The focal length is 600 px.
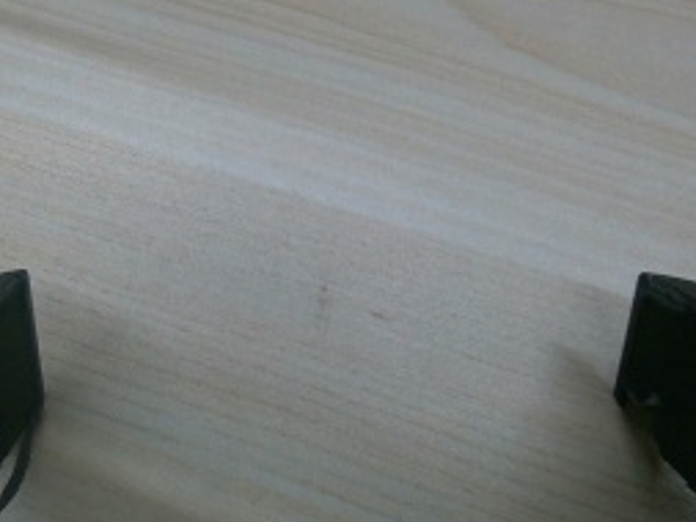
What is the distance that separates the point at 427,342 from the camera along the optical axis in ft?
0.347

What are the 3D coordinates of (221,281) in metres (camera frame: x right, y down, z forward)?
(-0.023, 0.004, 0.106)

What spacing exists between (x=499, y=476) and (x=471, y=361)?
19 millimetres

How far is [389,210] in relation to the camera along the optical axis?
117mm

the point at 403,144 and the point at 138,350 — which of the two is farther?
the point at 403,144

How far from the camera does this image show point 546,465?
9.9cm

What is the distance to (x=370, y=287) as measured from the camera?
10.9cm

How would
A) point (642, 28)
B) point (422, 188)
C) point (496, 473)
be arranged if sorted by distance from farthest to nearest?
point (642, 28), point (422, 188), point (496, 473)

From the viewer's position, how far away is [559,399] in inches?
4.10

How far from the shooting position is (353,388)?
0.101m

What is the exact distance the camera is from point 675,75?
14.0 cm

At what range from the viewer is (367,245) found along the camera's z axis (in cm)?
11.3

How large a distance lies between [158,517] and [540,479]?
0.195 ft

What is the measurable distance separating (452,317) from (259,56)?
0.231 ft

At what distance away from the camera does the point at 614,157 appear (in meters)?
0.128

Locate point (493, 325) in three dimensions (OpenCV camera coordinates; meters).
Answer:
(0.025, 0.011, 0.109)

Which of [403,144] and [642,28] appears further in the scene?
[642,28]

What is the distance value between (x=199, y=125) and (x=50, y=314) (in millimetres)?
48

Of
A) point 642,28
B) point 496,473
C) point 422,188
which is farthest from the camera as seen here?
point 642,28

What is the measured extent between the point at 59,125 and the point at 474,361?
0.093 m

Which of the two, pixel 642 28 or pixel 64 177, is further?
pixel 642 28

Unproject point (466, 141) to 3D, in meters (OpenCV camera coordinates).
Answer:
(0.024, -0.024, 0.126)
